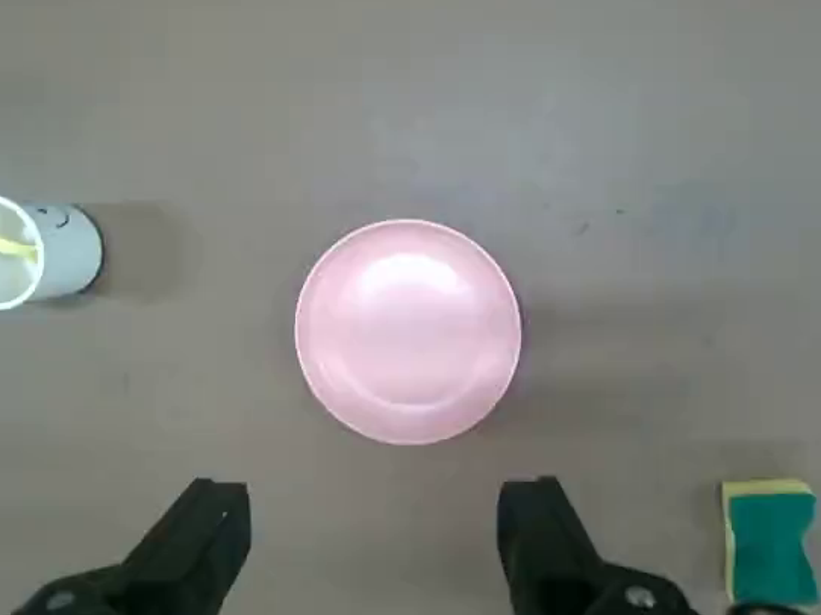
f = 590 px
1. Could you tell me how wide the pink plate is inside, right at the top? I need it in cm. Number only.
18.8
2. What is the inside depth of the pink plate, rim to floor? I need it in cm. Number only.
1.6
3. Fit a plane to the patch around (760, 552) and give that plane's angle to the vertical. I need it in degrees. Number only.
84
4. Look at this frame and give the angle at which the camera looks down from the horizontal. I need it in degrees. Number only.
79
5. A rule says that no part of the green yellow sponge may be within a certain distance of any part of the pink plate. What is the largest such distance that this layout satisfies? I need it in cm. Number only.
20.8
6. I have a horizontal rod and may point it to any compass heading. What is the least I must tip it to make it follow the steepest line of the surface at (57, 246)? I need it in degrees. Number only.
89
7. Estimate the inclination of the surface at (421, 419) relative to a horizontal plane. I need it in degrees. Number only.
21
